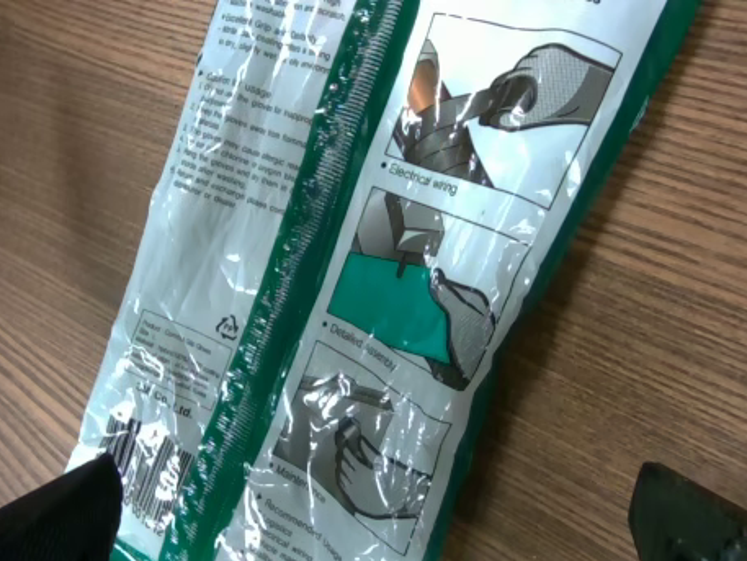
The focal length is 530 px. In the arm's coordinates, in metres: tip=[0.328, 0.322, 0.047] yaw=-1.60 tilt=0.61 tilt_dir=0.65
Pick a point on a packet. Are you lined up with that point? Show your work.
Packet: at (404, 128)
Where the gripper would land if lowered straight down: (438, 441)
Error right in the picture ≈ -0.011 m
Error up in the picture ≈ 0.081 m
Picture right, in the arm's axes = (cos(yaw), sin(yaw)) = (cos(-1.60), sin(-1.60)) = (-0.029, -1.000)
Picture up, in the arm's axes = (-sin(yaw), cos(yaw)) = (1.000, -0.029)
Move = error right × picture right + error up × picture up = -0.011 × (-0.029, -1.000) + 0.081 × (1.000, -0.029) = (0.081, 0.009) m
New position = tip + move = (0.328, 0.322) + (0.081, 0.009) = (0.409, 0.331) m
Distance to move = √(0.081² + 0.009²) = 0.081 m
Lined up (within 0.02 m)? 0.081 ≥ 0.02, so no
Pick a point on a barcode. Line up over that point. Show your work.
Barcode: at (154, 465)
Where the gripper would land if lowered straight down: (438, 441)
Error right in the picture ≈ -0.099 m
Error up in the picture ≈ -0.020 m
Picture right, in the arm's axes = (cos(yaw), sin(yaw)) = (cos(-1.60), sin(-1.60)) = (-0.029, -1.000)
Picture up, in the arm's axes = (-sin(yaw), cos(yaw)) = (1.000, -0.029)
Move = error right × picture right + error up × picture up = -0.099 × (-0.029, -1.000) + (-0.020) × (1.000, -0.029) = (-0.017, 0.100) m
New position = tip + move = (0.328, 0.322) + (-0.017, 0.100) = (0.311, 0.422) m
Distance to move = √((-0.017)² + 0.100²) = 0.101 m
Lined up to begin with (within 0.02 m)? 0.101 ≥ 0.02, so no
